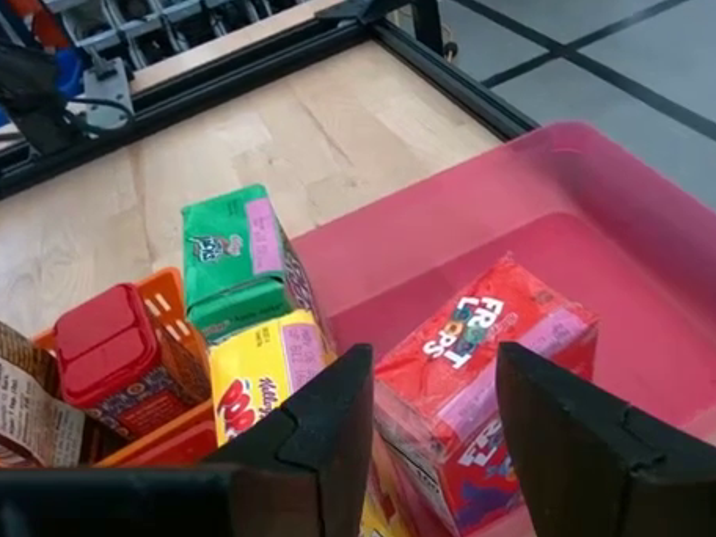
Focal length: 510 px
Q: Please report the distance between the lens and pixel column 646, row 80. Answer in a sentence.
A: Relative to the camera, pixel column 646, row 80 sits at a depth of 1698 mm.
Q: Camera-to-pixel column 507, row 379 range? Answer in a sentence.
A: The camera is separated from pixel column 507, row 379 by 97 mm.
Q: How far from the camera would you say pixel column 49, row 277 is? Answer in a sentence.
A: Along the camera's viewing axis, pixel column 49, row 277 is 443 mm out.
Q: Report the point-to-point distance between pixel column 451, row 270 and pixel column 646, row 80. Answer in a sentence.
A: The actual distance between pixel column 451, row 270 and pixel column 646, row 80 is close to 1774 mm.
